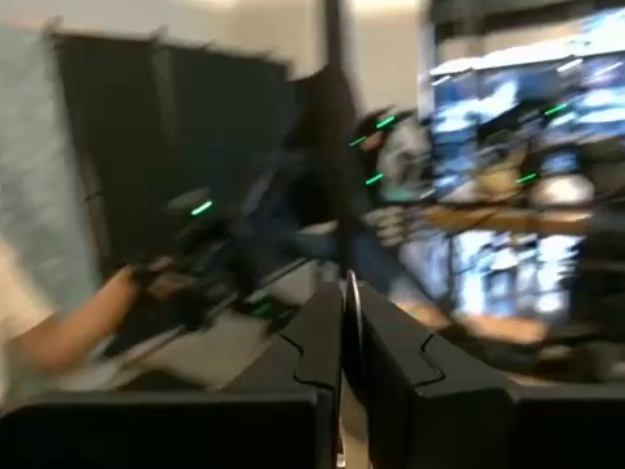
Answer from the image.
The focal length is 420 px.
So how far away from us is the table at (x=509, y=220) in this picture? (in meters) I'd estimate 1.578 meters.
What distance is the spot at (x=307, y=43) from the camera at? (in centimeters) I'd estimate 313.1 centimeters.
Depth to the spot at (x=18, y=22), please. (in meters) 2.065 meters, roughly.
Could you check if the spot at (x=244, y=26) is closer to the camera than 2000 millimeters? no
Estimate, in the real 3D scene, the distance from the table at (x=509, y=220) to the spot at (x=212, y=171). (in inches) Roughly 81.8 inches in a straight line.
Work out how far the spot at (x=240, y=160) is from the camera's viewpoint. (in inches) That's 125.8 inches.
